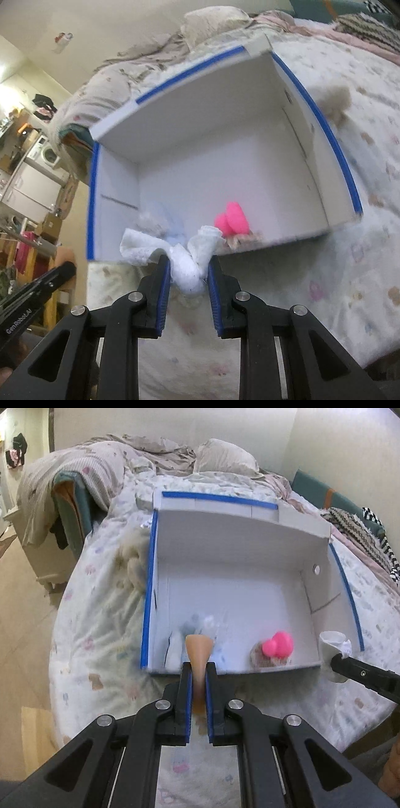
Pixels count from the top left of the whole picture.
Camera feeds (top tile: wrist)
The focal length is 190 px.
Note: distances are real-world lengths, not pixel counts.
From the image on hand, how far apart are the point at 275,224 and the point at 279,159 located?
10.0 cm

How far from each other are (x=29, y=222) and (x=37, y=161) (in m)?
0.938

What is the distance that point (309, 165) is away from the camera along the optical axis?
0.242 m

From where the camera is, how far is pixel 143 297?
7.3 centimetres

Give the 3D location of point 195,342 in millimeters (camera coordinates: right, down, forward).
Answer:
(-3, 194, 204)

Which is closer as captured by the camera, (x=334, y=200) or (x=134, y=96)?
(x=334, y=200)

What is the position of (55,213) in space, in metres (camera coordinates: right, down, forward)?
(-1.864, 0.136, 1.933)

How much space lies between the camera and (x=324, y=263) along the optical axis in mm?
189

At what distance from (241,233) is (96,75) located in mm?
1255

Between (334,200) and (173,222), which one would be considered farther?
(173,222)

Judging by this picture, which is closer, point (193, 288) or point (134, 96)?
point (193, 288)

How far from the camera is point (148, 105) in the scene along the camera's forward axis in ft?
0.858

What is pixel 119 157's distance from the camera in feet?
1.177

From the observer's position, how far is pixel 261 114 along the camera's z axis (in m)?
0.301

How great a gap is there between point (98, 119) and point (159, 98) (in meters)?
0.455

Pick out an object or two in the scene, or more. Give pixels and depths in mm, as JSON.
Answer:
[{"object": "white cloth", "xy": [184, 261], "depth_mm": 116}]

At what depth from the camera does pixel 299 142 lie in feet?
0.847

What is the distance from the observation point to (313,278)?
187 millimetres
